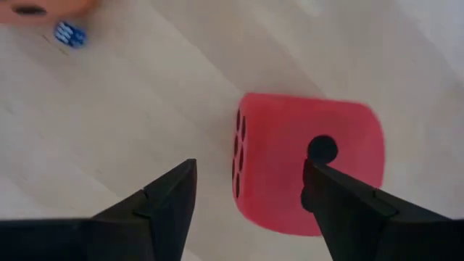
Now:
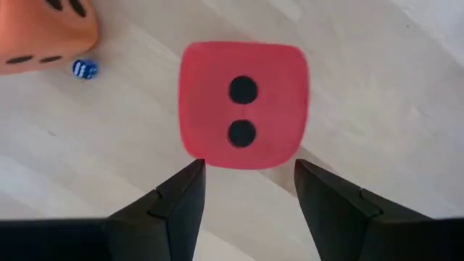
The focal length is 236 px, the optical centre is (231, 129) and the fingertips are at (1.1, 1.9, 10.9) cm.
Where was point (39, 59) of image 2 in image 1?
[14, 6]
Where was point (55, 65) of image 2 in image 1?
[34, 22]
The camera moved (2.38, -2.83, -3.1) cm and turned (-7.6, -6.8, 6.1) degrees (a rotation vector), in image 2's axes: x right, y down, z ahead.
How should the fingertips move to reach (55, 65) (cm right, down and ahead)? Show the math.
Same point in image 1: (34, 22)
Lens distortion: small
Without the rotation = (34, 22) rotated by (7.6, 6.8, -6.1) degrees = (56, 14)
Parallax in y = 14 - 65 = -51 px
Pixels from centre = 14 - 129 = -115 px
Depth = (focal length * move down - pixels from centre * move ahead) / parallax = (236 * (-2.83) - (-115) * (-3.1)) / (-51) = (-667.88 - 356.5) / (-51) = -1024.38 / (-51) = 20.1 cm
Right of the camera ~ -15.2 cm
Down from the camera ~ -5.5 cm
From the fingertips = (right, down, depth) - fingertips = (-15.2, -5.5, 20.1) - (1.1, 1.9, 10.9) = (-16.3, -7.4, 9.2) cm
Between the fingers? no
